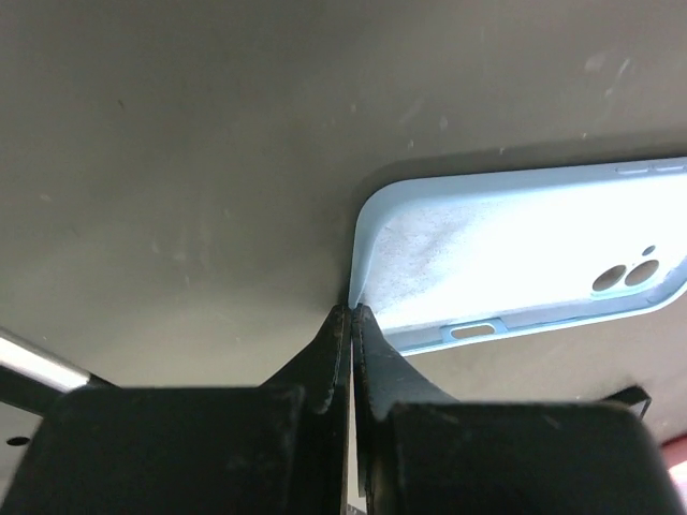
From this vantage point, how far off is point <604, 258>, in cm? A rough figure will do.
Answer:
Around 16cm.
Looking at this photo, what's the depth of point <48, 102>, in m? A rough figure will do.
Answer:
Around 0.08m.
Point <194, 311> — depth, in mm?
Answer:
Around 133mm.
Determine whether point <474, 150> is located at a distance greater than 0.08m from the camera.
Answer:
Yes.
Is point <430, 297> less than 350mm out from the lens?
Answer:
Yes.
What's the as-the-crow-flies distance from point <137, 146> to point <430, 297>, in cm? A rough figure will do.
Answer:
Around 11cm.
